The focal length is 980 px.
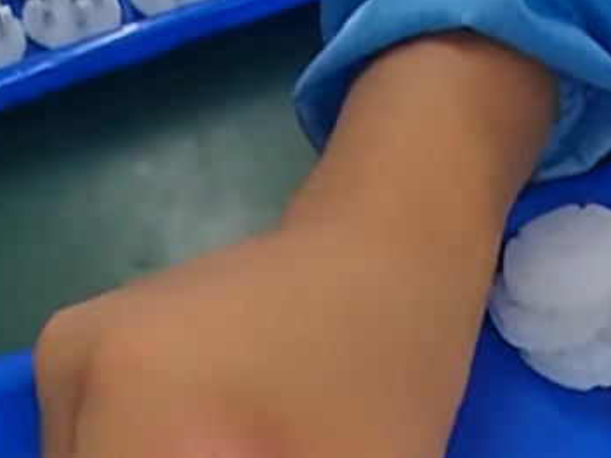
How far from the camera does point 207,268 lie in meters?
0.22

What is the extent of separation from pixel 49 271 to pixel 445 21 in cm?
15.7

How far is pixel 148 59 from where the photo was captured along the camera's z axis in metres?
0.38

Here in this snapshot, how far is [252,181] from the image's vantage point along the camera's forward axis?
0.35 metres

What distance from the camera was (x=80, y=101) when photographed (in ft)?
1.23

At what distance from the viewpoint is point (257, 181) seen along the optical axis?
35.3 centimetres

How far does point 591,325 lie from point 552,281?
16mm

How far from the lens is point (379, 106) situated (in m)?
0.28

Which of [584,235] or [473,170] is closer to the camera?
[473,170]

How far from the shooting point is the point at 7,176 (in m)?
0.36

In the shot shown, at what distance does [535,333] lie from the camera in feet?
0.94

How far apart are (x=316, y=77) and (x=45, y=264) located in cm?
11.3

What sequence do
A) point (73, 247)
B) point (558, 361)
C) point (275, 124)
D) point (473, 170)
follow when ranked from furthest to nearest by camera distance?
point (275, 124)
point (73, 247)
point (558, 361)
point (473, 170)

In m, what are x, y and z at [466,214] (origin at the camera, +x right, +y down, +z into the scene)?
(0.039, -0.004, 0.240)

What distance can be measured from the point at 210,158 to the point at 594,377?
15.7 centimetres

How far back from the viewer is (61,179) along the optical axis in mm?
354

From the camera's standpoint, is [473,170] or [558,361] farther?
[558,361]

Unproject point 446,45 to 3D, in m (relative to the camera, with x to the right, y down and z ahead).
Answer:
(0.039, -0.050, 0.269)

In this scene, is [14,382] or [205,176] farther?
[205,176]

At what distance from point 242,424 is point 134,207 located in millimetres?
180

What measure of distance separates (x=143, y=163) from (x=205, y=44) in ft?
0.21

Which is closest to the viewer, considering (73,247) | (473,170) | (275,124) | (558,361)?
(473,170)

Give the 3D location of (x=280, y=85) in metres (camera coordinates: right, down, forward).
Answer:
(-0.010, -0.056, 0.383)
